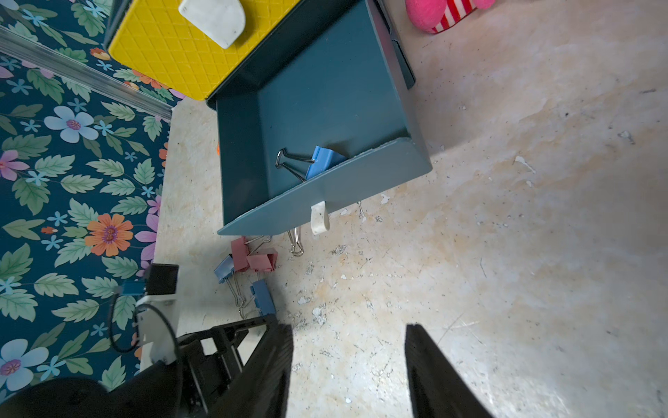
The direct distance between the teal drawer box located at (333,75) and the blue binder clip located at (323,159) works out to 8.4 centimetres.
